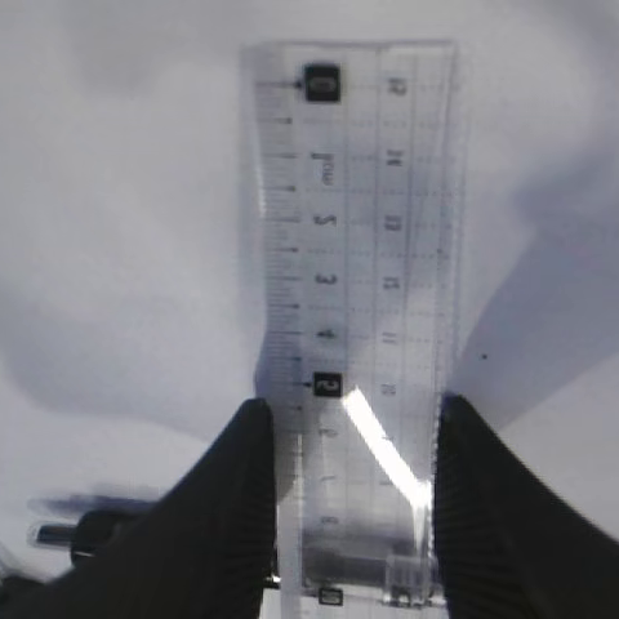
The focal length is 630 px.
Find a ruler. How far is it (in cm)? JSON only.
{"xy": [359, 134], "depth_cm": 9.3}
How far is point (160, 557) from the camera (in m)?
0.070
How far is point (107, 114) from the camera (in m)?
0.095
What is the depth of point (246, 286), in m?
0.109
